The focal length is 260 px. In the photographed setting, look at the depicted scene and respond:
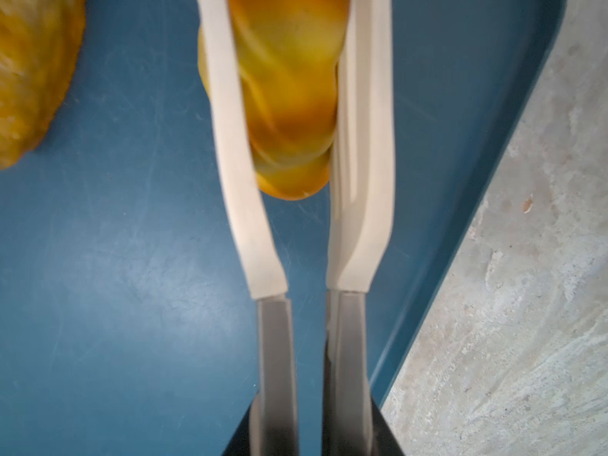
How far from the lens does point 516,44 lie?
0.139 metres

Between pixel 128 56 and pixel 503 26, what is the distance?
0.177 m

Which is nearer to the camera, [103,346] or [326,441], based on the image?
[326,441]

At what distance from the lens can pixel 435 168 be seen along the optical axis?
0.147 metres

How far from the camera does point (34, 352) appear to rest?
0.447ft

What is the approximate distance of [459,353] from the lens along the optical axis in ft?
0.625

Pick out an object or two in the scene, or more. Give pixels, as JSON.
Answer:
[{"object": "twisted pastry", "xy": [290, 97]}]

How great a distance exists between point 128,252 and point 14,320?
68 mm

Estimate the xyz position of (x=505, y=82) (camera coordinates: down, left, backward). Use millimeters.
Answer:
(-72, -107, -142)

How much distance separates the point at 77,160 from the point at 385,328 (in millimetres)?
186

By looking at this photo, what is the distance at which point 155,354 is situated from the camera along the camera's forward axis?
0.146 meters

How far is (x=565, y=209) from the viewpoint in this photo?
0.174 meters

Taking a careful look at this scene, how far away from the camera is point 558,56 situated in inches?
5.86

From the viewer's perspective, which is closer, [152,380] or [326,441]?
[326,441]

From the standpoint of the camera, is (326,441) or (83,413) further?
(83,413)

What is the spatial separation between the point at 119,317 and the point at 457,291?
20.9 cm

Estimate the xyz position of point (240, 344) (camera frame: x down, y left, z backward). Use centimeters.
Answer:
(6.7, 3.8, -15.3)

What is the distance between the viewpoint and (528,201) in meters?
0.168
